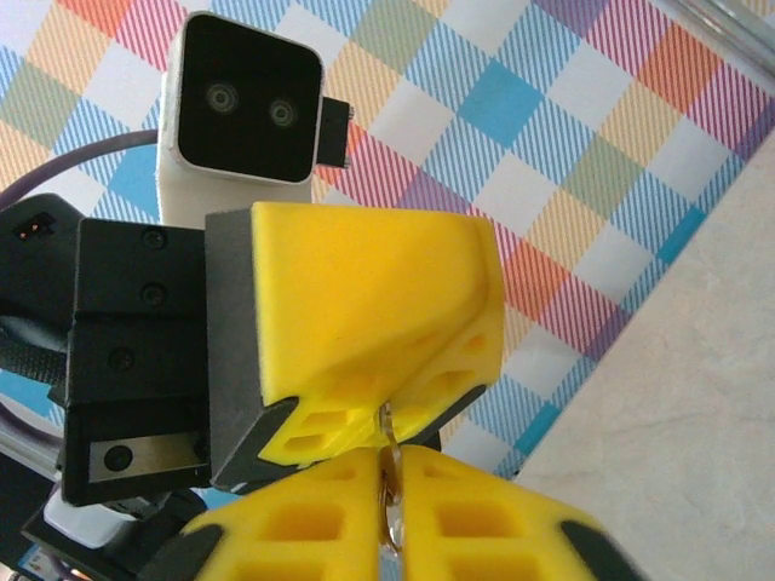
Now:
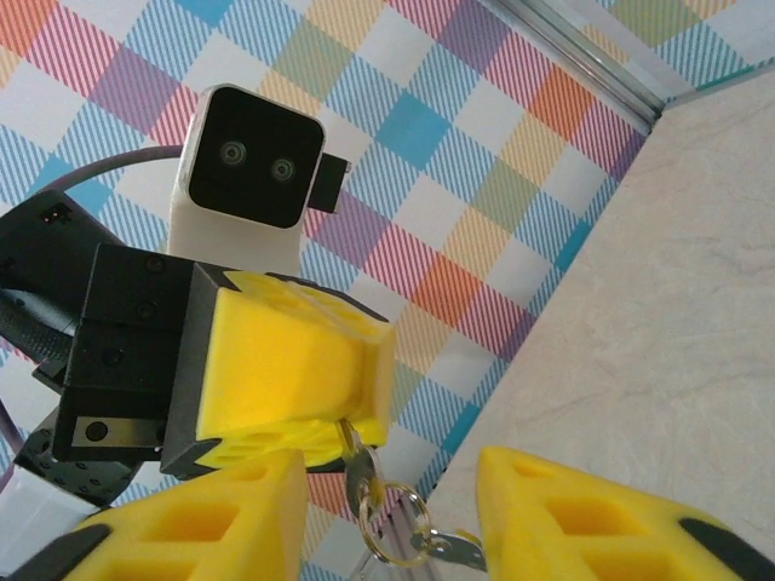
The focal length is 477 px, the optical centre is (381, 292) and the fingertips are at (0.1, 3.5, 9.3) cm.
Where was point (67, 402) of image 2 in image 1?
[72, 428]
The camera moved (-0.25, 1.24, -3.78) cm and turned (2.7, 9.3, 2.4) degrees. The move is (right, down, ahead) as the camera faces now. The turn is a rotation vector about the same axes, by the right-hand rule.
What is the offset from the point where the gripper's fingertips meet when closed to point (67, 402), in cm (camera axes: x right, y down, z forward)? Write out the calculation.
In image 1: (72, 428)
Lens distortion: small
With the camera's turn undone = (72, 428) rotated by (-2.7, -9.3, -2.4) degrees = (-51, 489)
Parallax in x = -51 - 67 = -118 px
Pixels from centre = -51 - 381 = -432 px
Depth = (focal length * move right - pixels from centre * move ahead) / parallax = (477 * (-0.25) - (-432) * (-3.78)) / (-118) = (-119.25 - 1632.96) / (-118) = -1752.21 / (-118) = 14.8 cm
Right of the camera ~ -9.9 cm
Down from the camera ~ 3.5 cm
Offset = (right, down, depth) - fingertips = (-9.9, 3.5, 14.8) - (0.1, 3.5, 9.3) = (-10.0, 0.0, 5.5) cm
Between the fingers? no
